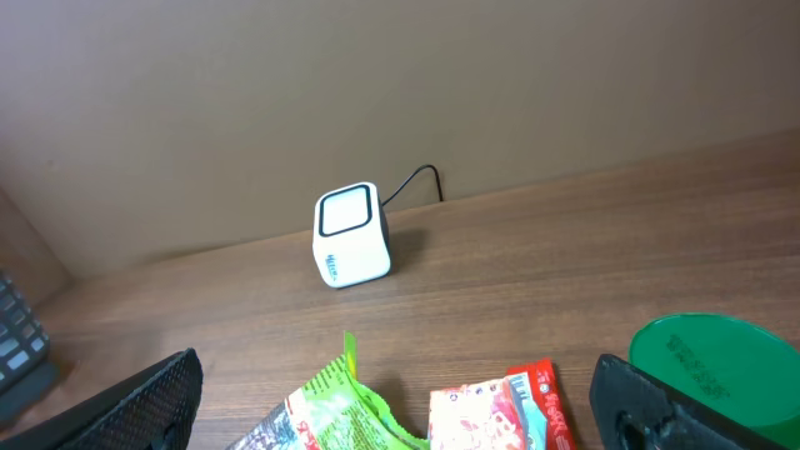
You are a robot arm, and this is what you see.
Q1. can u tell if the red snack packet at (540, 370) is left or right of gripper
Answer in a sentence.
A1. To grasp the red snack packet at (540, 370), the jaws have to slide right.

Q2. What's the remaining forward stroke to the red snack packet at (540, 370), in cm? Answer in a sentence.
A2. Depth-wise, along the approach, the red snack packet at (540, 370) lies in front of the fingers by 15.5cm.

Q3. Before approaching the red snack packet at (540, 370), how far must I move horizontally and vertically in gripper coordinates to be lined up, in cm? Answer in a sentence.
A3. To center the red snack packet at (540, 370) on the tool axis, the gripper moves 10.5cm to the right and 15.1cm down.

